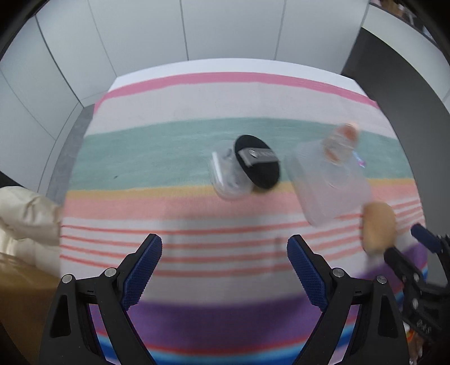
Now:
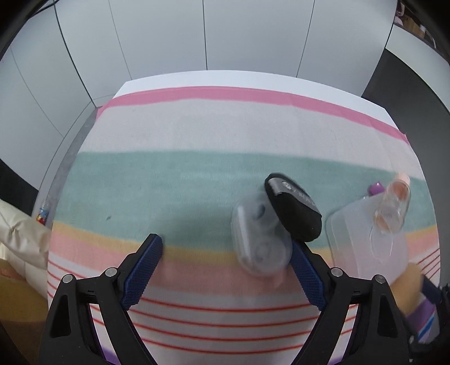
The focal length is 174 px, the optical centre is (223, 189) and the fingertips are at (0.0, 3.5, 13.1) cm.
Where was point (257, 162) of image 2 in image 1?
[227, 124]
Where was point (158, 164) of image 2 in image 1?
[152, 134]
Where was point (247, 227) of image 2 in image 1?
[219, 164]
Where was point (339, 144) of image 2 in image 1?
[298, 107]
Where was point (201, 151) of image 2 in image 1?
[184, 121]
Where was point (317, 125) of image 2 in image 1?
[279, 95]
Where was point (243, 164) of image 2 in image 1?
[216, 126]
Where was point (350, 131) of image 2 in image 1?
[310, 97]
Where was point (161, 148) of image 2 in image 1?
[154, 122]
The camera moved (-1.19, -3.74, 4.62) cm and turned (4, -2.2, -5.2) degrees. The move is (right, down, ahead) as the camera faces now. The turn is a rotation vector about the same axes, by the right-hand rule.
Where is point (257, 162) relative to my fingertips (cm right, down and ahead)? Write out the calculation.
In image 1: (227, 124)
Lens distortion: too large to triangulate
Depth by eye ~ 14.9 cm
Right of the camera = (x - centre x) * depth / focal length = (257 - 223) * 14.9 / 174 = 2.9 cm
Down from the camera = (y - centre y) * depth / focal length = (162 - 189) * 14.9 / 174 = -2.3 cm
From the fingertips = (right, down, depth) - fingertips = (2.9, -2.3, 14.9) - (0.0, 3.5, 13.1) = (2.9, -5.8, 1.8) cm
Between the fingers? no
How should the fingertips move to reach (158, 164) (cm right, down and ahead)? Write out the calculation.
In image 1: (152, 134)
Lens distortion: too large to triangulate
Depth by eye ~ 14.8 cm
Right of the camera ~ -5.9 cm
Down from the camera ~ -2.2 cm
From the fingertips = (right, down, depth) - fingertips = (-5.9, -2.2, 14.8) - (0.0, 3.5, 13.1) = (-5.9, -5.7, 1.7) cm
Between the fingers? no
